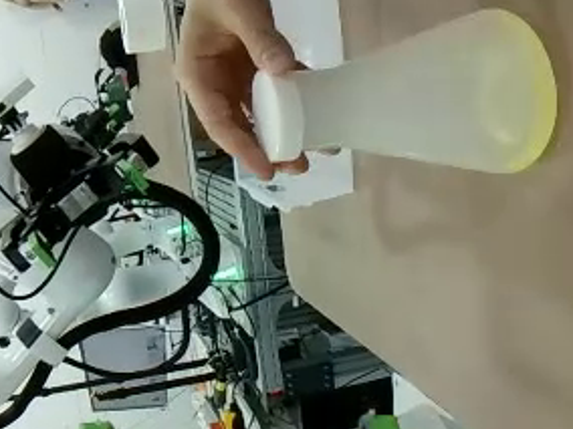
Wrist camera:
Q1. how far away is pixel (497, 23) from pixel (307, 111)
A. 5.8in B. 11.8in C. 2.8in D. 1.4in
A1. A

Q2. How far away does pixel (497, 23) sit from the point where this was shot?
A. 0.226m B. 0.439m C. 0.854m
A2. B

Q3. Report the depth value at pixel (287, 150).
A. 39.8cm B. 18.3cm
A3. A

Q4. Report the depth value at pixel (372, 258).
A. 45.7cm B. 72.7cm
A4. B

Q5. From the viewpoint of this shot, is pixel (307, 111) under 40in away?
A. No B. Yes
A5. B

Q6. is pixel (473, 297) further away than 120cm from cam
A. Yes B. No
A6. B

